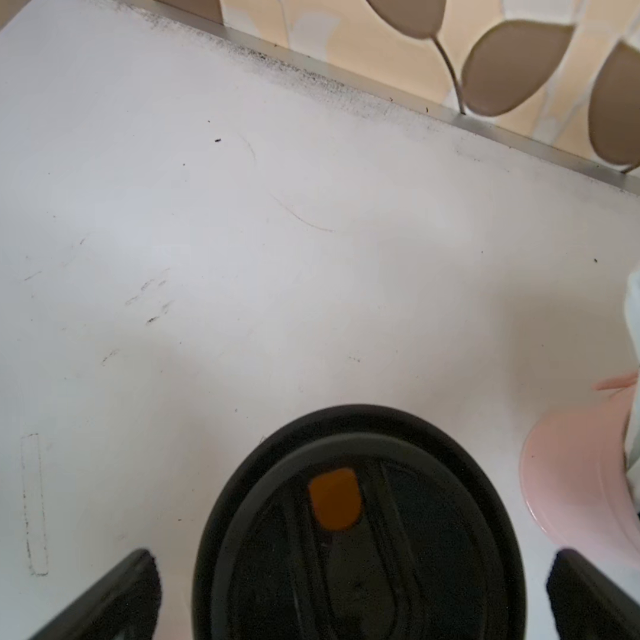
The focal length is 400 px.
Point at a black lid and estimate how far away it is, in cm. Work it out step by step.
Position in the image: (359, 595)
Edges: (198, 557), (519, 557)
Apparent span = 519 - 198 = 321 px
True span ≈ 8.1 cm
Depth = focal length × true span / apparent span = 400 × 8.1 / 321 = 10.1 cm
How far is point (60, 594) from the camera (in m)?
0.254
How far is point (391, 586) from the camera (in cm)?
9.9
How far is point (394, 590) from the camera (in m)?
0.098
